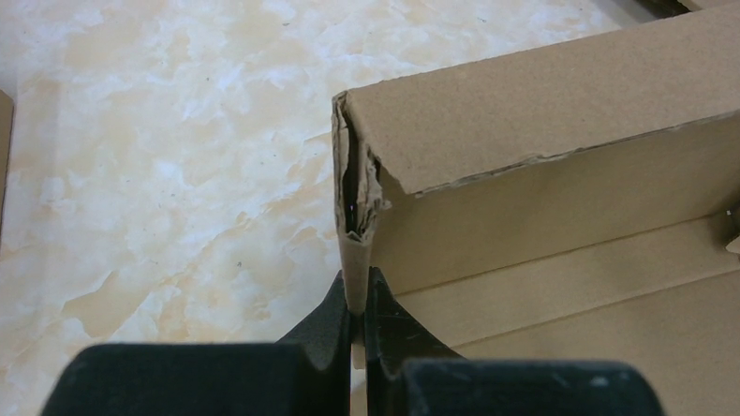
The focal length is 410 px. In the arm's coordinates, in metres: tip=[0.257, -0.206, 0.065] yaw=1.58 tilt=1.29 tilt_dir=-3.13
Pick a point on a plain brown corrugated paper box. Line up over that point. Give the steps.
Plain brown corrugated paper box: pixel (508, 152)
Going straight down, the gripper lands at: (361, 277)
Gap right in the picture ≈ 0.037 m
Gap up in the picture ≈ 0.015 m
Picture right, in the arm's axes = (cos(yaw), sin(yaw)) = (cos(1.58), sin(1.58)) = (-0.009, 1.000)
Picture up, in the arm's axes = (-sin(yaw), cos(yaw)) = (-1.000, -0.009)
Move = gap right · picture right + gap up · picture up = 0.037 · (-0.009, 1.000) + 0.015 · (-1.000, -0.009) = (-0.015, 0.037) m
New position = tip + move = (0.257, -0.206) + (-0.015, 0.037) = (0.242, -0.169) m
Length of the move = √((-0.015)² + 0.037²) = 0.040 m
Lined up before the move (within 0.02 m)? 0.040 ≥ 0.02, so no
